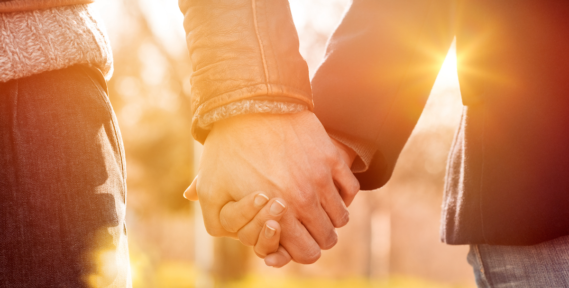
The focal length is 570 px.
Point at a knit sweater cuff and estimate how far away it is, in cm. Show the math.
Position in the image: (247, 109)
Edges: (198, 118), (305, 105)
Size in pixels = sqrt((305 - 198)^2 + (118 - 105)^2) = 108 px
True size ≈ 9.3 cm
Distance from the camera = focal length * true size / size in pixels = 570 * 9.3 / 108 = 49.1 cm
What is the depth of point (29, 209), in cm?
42.8
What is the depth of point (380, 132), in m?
0.56
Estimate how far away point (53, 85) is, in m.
0.45
